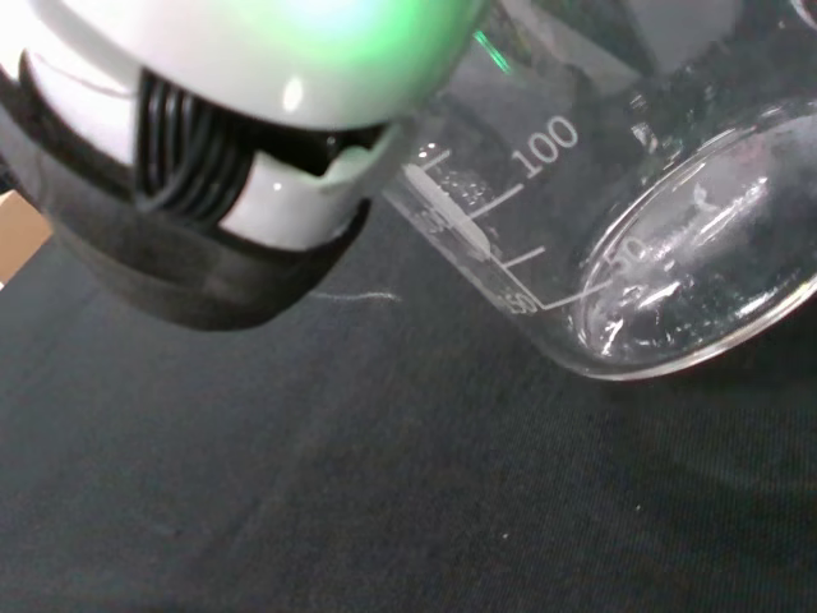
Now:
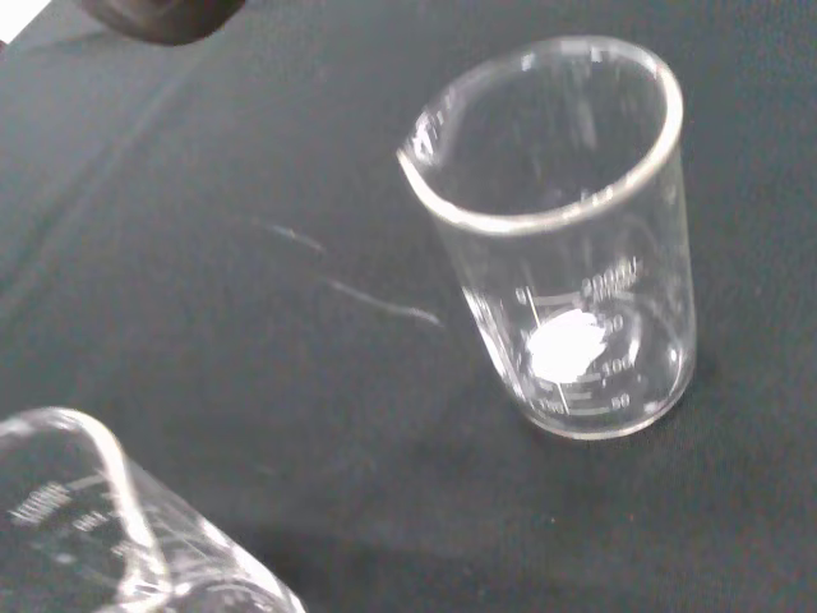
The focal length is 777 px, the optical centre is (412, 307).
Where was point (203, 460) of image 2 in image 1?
[111, 530]
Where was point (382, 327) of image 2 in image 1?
[332, 323]
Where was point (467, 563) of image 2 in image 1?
out of view
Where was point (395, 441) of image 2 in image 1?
[316, 461]
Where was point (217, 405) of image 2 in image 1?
[145, 459]
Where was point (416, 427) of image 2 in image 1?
[345, 436]
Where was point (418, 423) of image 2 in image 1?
[348, 431]
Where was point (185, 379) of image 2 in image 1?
[125, 437]
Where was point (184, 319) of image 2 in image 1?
[145, 372]
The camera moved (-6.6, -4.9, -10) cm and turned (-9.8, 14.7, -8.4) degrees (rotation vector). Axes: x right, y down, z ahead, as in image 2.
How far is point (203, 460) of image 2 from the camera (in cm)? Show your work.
In image 1: (111, 530)
Lens distortion: small
Corrected for the turn = (111, 530) rotated by (9.8, -14.7, 8.4) degrees = (-160, 347)
Shift in x = -160 - 203 = -363 px
Pixels from centre = -160 - 412 = -572 px
Depth = (focal length · move right - pixels from centre · move ahead) / shift = (777 · (-6.6) - (-572) · (-10)) / (-363) = (-5128.2 - 5720) / (-363) = -10848.2 / (-363) = 29.9 cm
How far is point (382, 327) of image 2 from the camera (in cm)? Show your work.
In image 1: (332, 323)
Lens distortion: small
Corrected for the turn = (332, 323) rotated by (9.8, -14.7, 8.4) degrees = (127, 157)
Shift in x = 127 - 382 = -255 px
Pixels from centre = 127 - 412 = -285 px
Depth = (focal length · move right - pixels from centre · move ahead) / shift = (777 · (-6.6) - (-285) · (-10)) / (-255) = (-5128.2 - 2850) / (-255) = -7978.2 / (-255) = 31.3 cm
